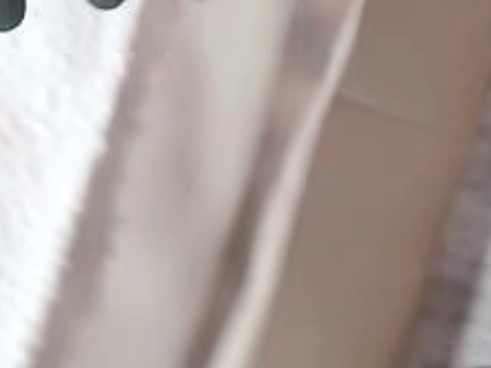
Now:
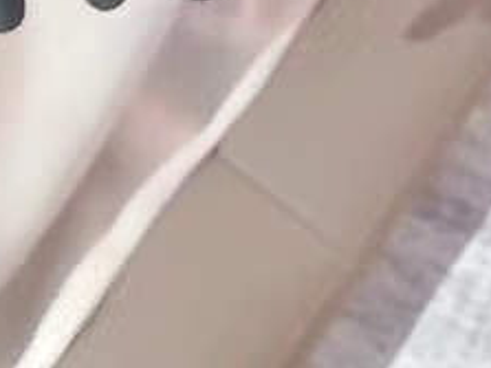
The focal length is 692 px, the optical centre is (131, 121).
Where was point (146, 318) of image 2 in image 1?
[325, 238]
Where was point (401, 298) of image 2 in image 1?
out of view
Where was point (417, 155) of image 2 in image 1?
[487, 52]
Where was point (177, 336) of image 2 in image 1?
[352, 243]
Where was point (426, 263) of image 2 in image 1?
out of view
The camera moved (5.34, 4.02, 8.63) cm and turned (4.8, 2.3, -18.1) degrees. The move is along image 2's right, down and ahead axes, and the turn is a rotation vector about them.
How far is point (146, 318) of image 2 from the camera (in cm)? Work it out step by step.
Match in image 1: (325, 238)
Lens distortion: small
With the camera's turn undone = (325, 238) rotated by (-4.8, -2.3, 18.1) degrees = (244, 348)
Disparity in x = 244 - 146 = 98 px
Pixels from centre = 244 - 131 = 113 px
Depth = (focal length * move right - pixels from centre * move ahead) / disparity = (692 * 5.34 - 113 * 8.63) / 98 = (3695.28 - 975.19) / 98 = 2720.09 / 98 = 27.8 cm
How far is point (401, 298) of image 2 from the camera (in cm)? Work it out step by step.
Match in image 1: out of view, so can't triangulate
Estimated depth: about 46.1 cm
